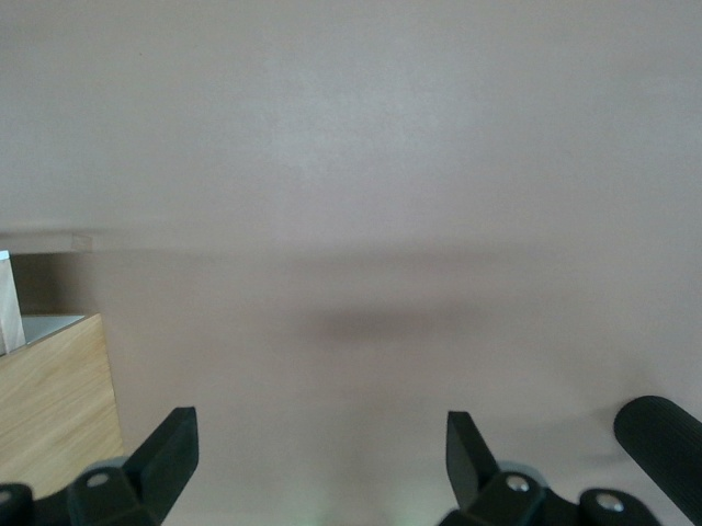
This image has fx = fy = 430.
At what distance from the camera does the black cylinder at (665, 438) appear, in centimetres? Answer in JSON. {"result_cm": 51.6}
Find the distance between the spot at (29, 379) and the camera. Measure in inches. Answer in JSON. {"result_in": 18.7}
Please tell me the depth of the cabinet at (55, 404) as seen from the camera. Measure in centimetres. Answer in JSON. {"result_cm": 51.5}
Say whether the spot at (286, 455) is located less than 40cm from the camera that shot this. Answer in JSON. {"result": false}
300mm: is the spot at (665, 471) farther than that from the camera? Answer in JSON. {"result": true}
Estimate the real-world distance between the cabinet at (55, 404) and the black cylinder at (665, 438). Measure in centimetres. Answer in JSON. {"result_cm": 74.9}
